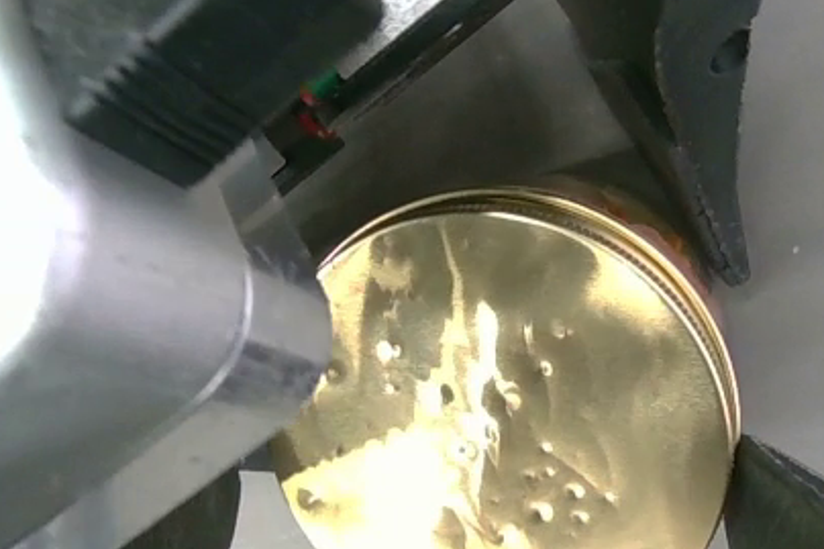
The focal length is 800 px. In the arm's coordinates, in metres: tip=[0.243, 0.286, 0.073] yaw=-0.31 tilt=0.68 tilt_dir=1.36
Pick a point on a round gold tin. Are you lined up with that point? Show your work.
Round gold tin: pixel (506, 456)
Going straight down, the gripper lands at: (475, 458)
Error right in the image ≈ 0.006 m
Error up in the image ≈ 0.005 m
Image right, in the arm's axes = (cos(yaw), sin(yaw)) = (cos(-0.31), sin(-0.31)) = (0.952, -0.305)
Image up, in the arm's axes = (-sin(yaw), cos(yaw)) = (0.305, 0.952)
Move = error right * image right + error up * image up = 0.006 * (0.952, -0.305) + 0.005 * (0.305, 0.952) = (0.007, 0.003) m
Target = tip + move = (0.243, 0.286) + (0.007, 0.003) = (0.250, 0.289) m
Distance to move = sqrt(0.007^2 + 0.003^2) = 0.008 m
Lined up (within 0.02 m)? 0.008 < 0.02, so yes
